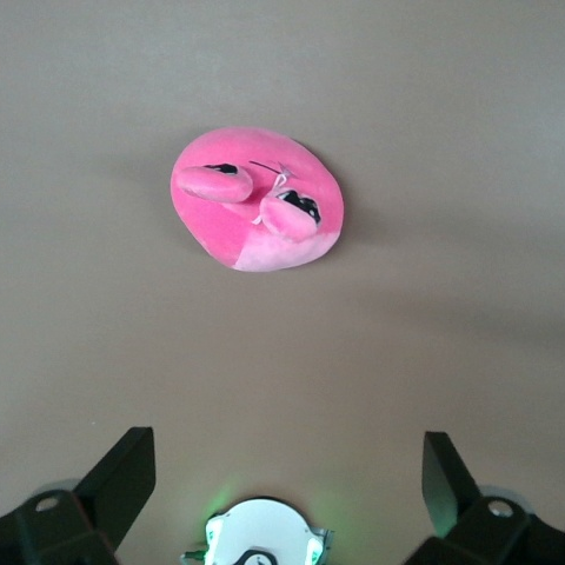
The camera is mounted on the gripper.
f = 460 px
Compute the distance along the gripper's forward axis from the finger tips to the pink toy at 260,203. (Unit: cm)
Approximately 24.2 centimetres
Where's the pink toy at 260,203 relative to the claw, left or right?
Left
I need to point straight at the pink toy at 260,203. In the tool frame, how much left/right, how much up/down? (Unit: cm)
Left by 4.0 centimetres / up by 11.5 centimetres
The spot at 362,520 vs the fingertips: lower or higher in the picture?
Lower
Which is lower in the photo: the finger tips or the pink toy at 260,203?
The finger tips
